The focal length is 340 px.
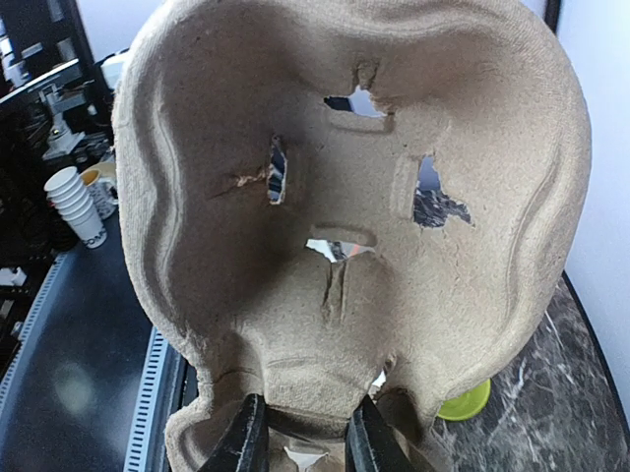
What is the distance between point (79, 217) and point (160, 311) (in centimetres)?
76.6

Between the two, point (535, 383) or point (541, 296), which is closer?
point (541, 296)

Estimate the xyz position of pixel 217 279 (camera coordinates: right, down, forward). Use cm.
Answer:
(-2.3, 1.1, 8.4)

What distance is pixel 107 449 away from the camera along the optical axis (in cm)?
40.2

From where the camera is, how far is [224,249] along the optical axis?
84 millimetres

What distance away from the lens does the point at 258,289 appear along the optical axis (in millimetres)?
94

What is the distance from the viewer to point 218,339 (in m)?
0.09

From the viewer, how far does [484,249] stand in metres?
0.07

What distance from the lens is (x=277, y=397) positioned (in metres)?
0.08

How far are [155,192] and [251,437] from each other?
6.0 cm

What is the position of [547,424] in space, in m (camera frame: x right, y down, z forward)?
(0.382, 0.296, 0.380)

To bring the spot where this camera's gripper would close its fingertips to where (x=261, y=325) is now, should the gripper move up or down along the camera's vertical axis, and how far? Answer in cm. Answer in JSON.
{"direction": "up", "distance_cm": 2.8}

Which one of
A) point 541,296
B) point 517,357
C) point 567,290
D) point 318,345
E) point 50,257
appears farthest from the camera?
point 50,257

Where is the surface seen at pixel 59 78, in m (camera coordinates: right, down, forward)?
(-0.663, -0.427, 0.670)

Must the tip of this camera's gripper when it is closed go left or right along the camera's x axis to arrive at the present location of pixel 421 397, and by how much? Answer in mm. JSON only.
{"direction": "right", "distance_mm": 31}

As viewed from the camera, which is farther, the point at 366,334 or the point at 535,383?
the point at 535,383

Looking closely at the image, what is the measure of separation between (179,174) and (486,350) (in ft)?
0.26

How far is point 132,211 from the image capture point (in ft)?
0.21

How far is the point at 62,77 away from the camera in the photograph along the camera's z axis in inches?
26.41

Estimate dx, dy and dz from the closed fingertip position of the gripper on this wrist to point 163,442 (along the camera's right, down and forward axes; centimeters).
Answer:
(-21.8, 26.4, 32.4)

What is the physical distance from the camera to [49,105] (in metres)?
0.68

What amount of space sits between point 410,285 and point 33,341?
79.5 cm

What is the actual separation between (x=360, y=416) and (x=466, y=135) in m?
0.08

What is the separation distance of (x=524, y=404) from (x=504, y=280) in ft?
1.73

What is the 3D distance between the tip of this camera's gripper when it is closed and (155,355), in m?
0.53

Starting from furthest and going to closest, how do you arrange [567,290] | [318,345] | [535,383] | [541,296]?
[567,290], [535,383], [318,345], [541,296]

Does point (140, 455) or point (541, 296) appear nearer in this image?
point (541, 296)
